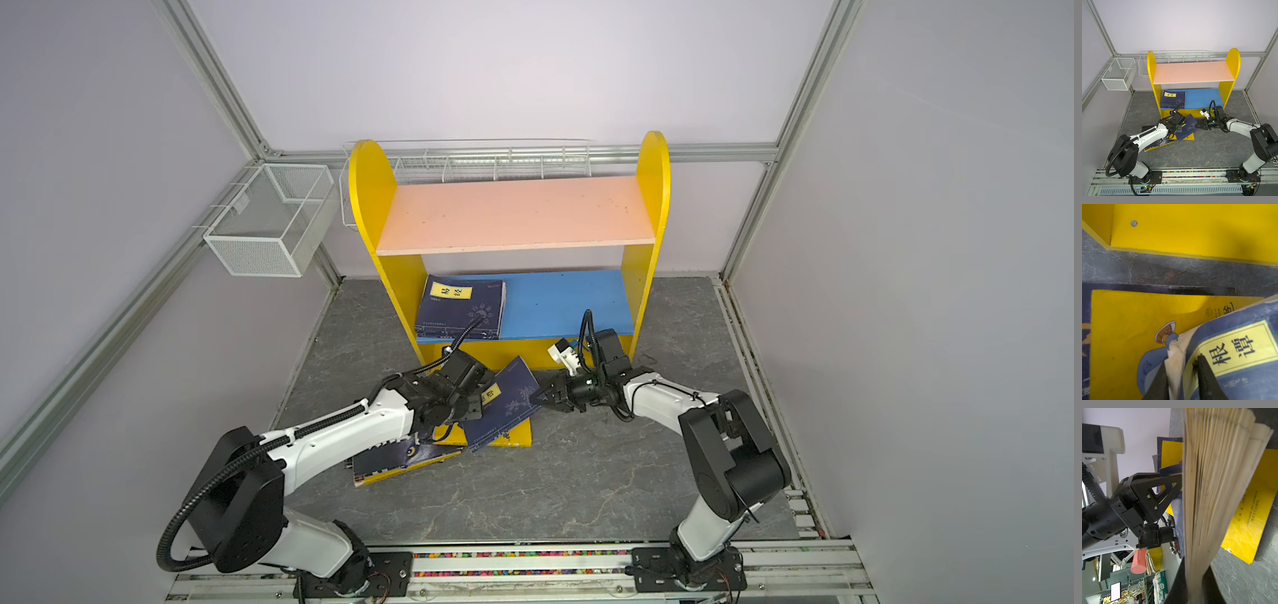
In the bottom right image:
gripper-frame offset to the yellow book at (1255, 506) in mm? Tell me briefly.

83 mm right, 5 mm up and 70 mm forward in the hand's frame.

